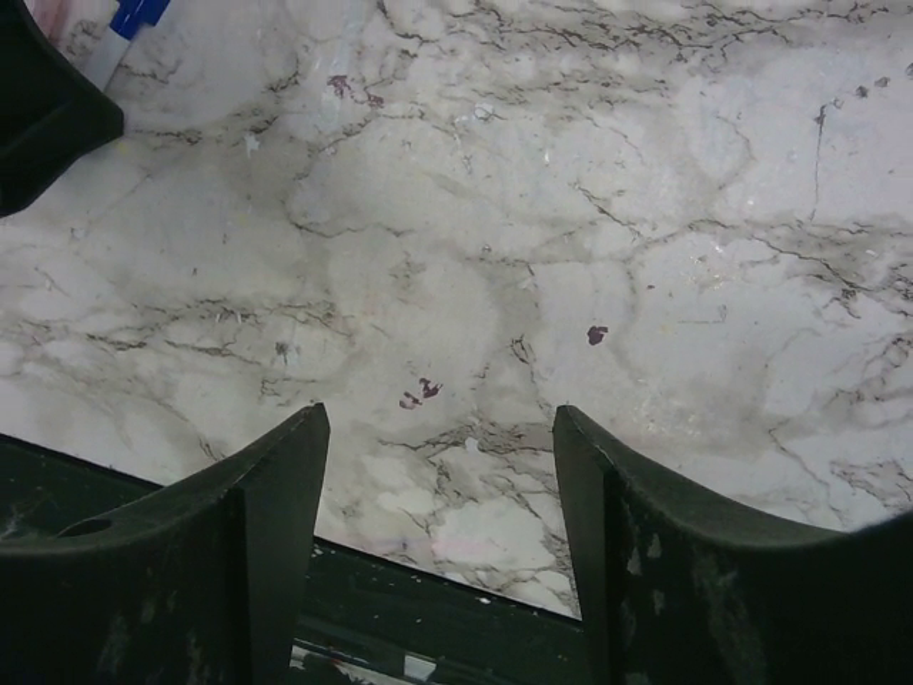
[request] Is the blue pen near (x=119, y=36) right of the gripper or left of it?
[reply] left
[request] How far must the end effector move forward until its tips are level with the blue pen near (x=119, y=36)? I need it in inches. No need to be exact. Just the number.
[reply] 7
